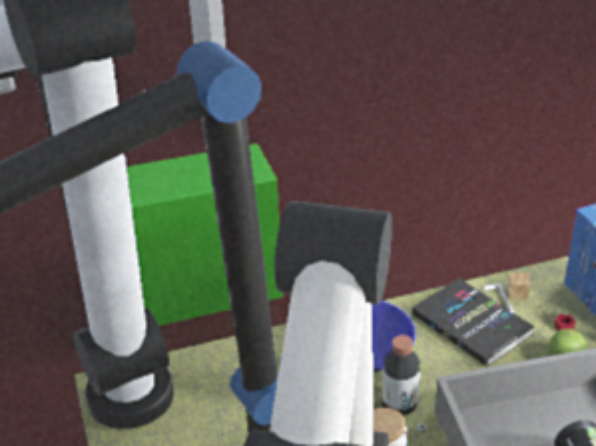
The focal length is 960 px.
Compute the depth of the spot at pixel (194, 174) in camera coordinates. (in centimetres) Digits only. 271
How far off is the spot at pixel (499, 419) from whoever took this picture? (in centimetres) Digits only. 146
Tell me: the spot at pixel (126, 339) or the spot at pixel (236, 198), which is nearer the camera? spot at pixel (236, 198)
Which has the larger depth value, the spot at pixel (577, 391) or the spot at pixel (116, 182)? spot at pixel (577, 391)
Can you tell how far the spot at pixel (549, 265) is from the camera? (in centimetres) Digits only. 176
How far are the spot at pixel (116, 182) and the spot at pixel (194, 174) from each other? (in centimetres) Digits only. 150
